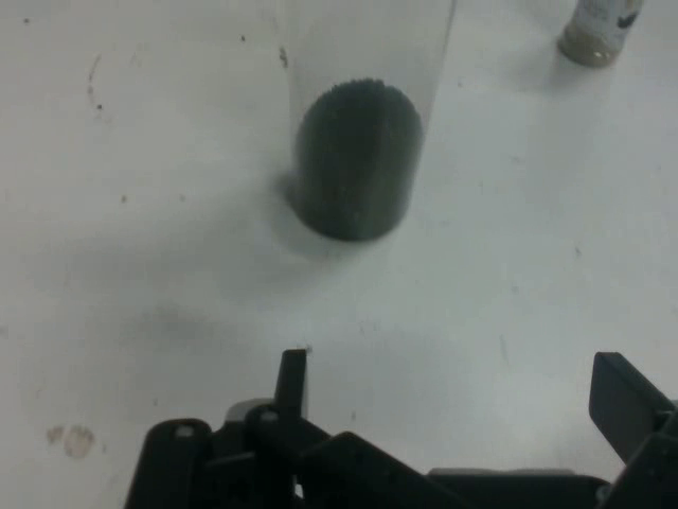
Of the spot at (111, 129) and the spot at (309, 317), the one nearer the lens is the spot at (309, 317).
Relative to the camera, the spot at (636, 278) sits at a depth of 33cm.
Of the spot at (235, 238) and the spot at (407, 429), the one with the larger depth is the spot at (235, 238).
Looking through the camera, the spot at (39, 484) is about 26cm away.
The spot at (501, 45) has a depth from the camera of 43cm.
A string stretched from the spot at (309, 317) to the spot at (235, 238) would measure 6cm.
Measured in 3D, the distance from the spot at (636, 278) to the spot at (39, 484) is 29cm.
